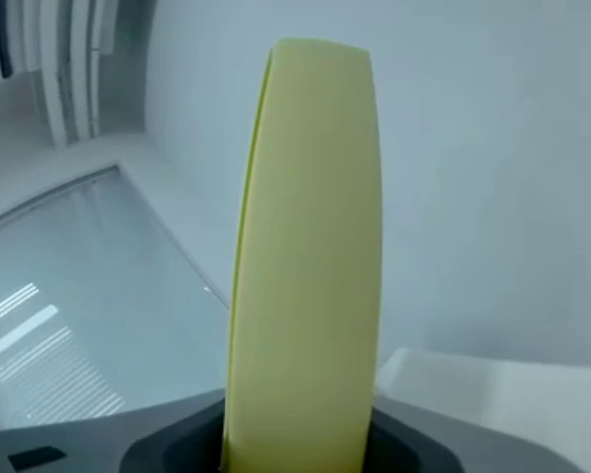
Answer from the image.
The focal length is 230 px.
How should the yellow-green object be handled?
Hold it gently by its flat faces, since it looks thin and could bend or crease.
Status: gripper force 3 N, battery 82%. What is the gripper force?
3 N
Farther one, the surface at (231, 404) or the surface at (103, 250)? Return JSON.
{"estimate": "surface at (103, 250)"}
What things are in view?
A yellow-green flat object, dark and grey gripper parts, a pale wall, a glossy panel with reflections, and some pale vertical strips.
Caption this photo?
A tall, flat yellow-green object stands upright in front of a pale wall.
